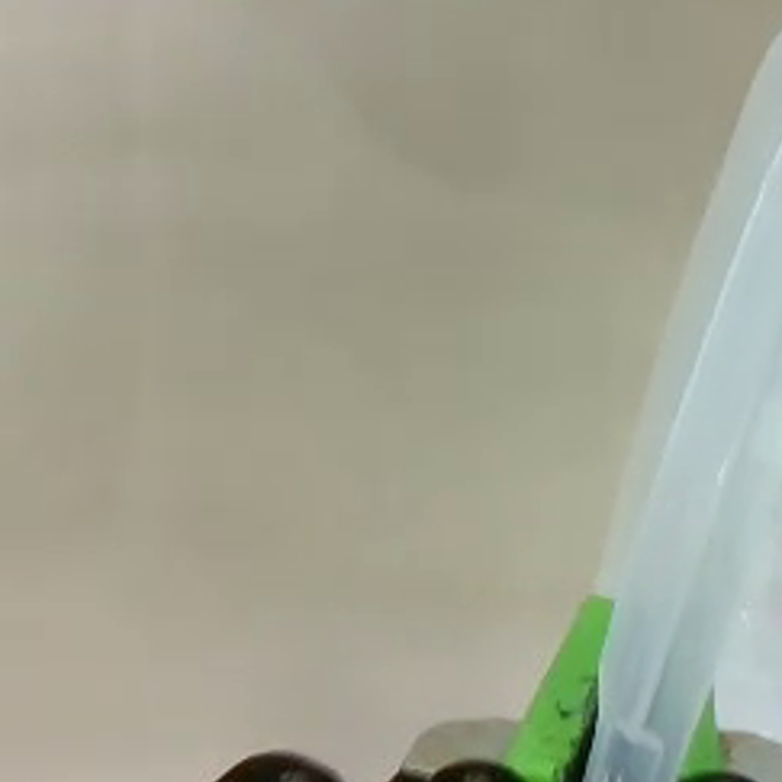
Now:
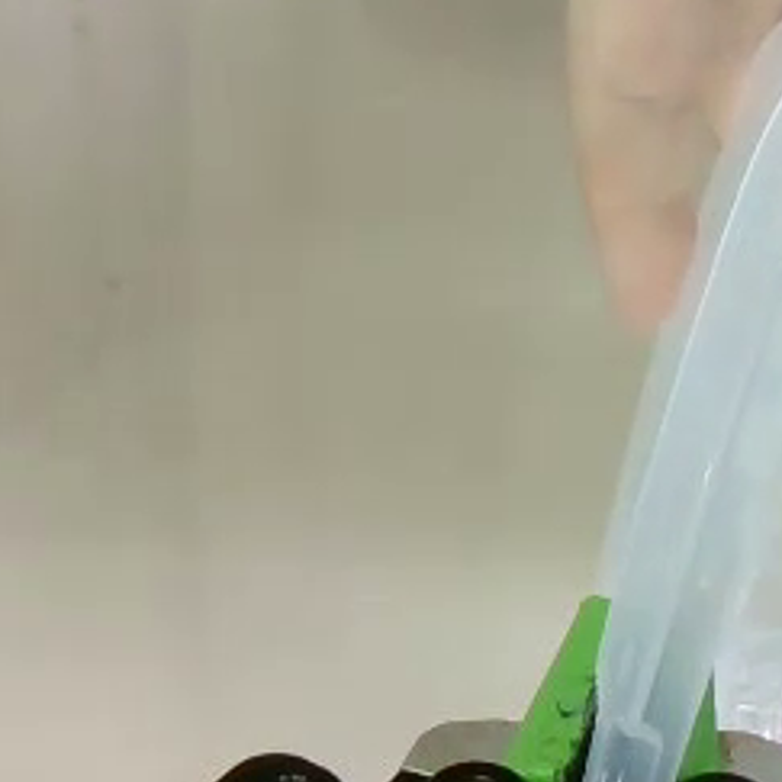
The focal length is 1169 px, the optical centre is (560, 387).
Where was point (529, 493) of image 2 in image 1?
[526, 88]
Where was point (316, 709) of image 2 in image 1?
[267, 391]
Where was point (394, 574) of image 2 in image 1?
[362, 197]
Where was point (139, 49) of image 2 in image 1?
out of view
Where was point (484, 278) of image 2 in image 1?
out of view
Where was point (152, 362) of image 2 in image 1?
out of view
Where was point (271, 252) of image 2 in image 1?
out of view
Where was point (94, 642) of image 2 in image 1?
out of view
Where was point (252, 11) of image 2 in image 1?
out of view
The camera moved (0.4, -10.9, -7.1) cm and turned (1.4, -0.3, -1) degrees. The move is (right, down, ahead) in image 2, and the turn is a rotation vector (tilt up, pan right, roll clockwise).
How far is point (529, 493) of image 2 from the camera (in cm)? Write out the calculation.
In image 1: (526, 88)
Lens distortion: small
Without the rotation = (526, 88) rotated by (-1.4, 0.3, 1) degrees = (537, 118)
Shift in y = 118 - 493 = -375 px
Pixels from centre = 118 - 387 = -269 px
Depth = (focal length · move down - pixels from centre · move ahead) / shift = (1169 · (-10.9) - (-269) · (-7.1)) / (-375) = (-12742.1 - 1909.9) / (-375) = -14652 / (-375) = 39.1 cm
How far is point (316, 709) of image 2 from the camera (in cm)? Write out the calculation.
In image 1: (267, 391)
Lens distortion: too large to triangulate
Estimated depth ≈ 40.9 cm
